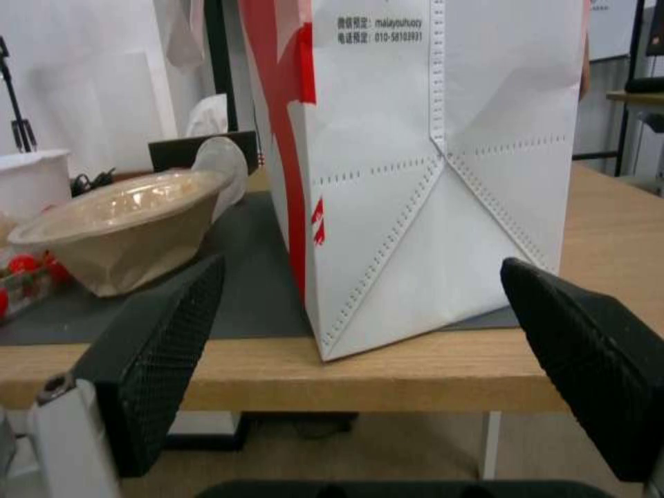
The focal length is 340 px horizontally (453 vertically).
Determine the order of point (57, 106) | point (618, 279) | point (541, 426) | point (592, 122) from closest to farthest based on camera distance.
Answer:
1. point (618, 279)
2. point (57, 106)
3. point (541, 426)
4. point (592, 122)

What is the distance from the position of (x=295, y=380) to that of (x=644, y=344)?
16.7 cm

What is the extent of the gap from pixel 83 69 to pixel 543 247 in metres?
1.028

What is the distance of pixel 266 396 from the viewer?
0.213m

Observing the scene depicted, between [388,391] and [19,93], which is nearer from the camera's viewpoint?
[388,391]

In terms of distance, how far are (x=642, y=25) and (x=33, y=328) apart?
309.2cm

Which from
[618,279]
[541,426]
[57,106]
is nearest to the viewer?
[618,279]

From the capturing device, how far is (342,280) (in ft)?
0.668

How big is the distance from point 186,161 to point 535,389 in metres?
0.748

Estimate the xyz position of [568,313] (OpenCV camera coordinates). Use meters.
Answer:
(0.062, 0.012, 0.088)

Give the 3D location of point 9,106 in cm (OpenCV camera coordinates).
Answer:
(-85.6, -28.7, 87.5)

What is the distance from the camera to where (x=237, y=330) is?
257 mm

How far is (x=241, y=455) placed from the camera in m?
1.116

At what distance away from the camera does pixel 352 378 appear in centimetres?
20.0

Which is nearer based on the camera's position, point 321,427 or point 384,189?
point 384,189

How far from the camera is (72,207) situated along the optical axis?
1.188ft

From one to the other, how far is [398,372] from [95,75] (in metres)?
0.968

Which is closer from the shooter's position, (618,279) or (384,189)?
(384,189)

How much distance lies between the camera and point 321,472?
1.044 m

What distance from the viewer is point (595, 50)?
2281mm

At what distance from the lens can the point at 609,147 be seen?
2.668 meters

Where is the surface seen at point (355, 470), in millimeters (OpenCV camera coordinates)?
(66, 511, 1037)

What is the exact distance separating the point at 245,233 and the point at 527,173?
328 millimetres
